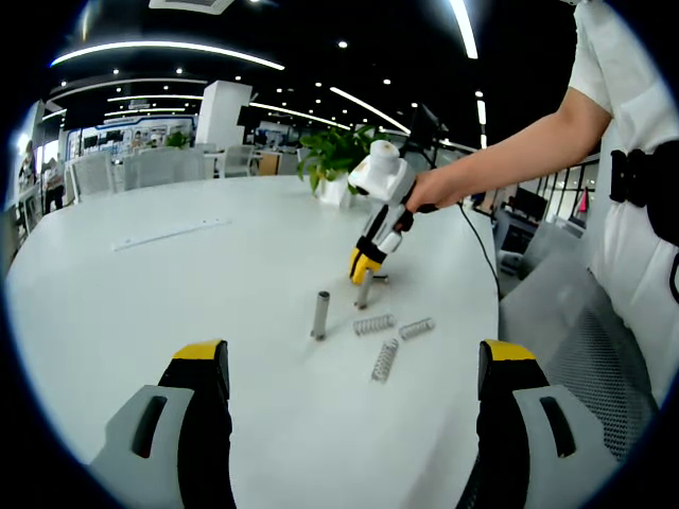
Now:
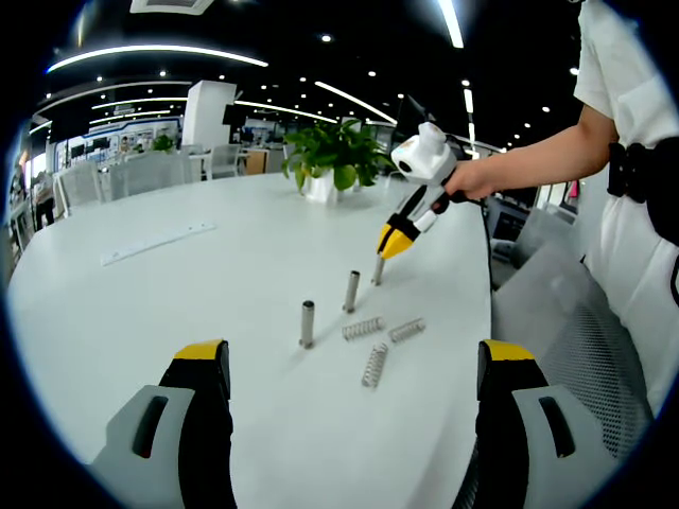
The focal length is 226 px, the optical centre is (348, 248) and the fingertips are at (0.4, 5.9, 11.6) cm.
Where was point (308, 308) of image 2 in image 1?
[323, 297]
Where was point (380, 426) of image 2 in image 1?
[387, 420]
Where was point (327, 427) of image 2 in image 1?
[334, 419]
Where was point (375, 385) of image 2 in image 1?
[384, 378]
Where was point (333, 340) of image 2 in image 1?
[344, 334]
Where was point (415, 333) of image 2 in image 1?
[425, 331]
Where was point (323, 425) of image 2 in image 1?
[330, 417]
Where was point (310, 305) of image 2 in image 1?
[325, 296]
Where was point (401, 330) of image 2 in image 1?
[411, 327]
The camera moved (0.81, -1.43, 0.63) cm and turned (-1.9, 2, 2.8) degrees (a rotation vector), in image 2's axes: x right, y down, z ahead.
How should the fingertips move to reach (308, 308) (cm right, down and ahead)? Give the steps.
Match in image 1: (323, 297)
Lens distortion: small
Without the rotation = (323, 297) rotated by (1.9, -2, -2.8) degrees = (317, 291)
Disparity in y = 291 - 308 = -17 px
Pixels from centre = 291 - 248 = 43 px
Depth = (focal length * move down - pixels from centre * move ahead) / disparity = (226 * (-1.43) - 43 * 0.63) / (-17) = (-323.18 - 27.09) / (-17) = -350.27 / (-17) = 20.6 cm
Right of the camera: about -3.8 cm
Down from the camera: about 5.7 cm
From the fingertips = (right, down, depth) - fingertips = (-3.8, 5.7, 20.6) - (0.4, 5.9, 11.6) = (-4.2, -0.2, 9.0) cm
Would closing now pinch that exact spot? no
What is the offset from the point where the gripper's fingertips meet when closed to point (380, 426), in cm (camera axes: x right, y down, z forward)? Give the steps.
Match in image 1: (387, 420)
Lens distortion: too large to triangulate
Estimated depth: about 14.8 cm
Right of the camera: about 2.8 cm
Down from the camera: about 15.5 cm
From the fingertips = (right, down, depth) - fingertips = (2.8, 15.5, 14.8) - (0.4, 5.9, 11.6) = (2.4, 9.6, 3.2) cm
Would closing now pinch that exact spot? no
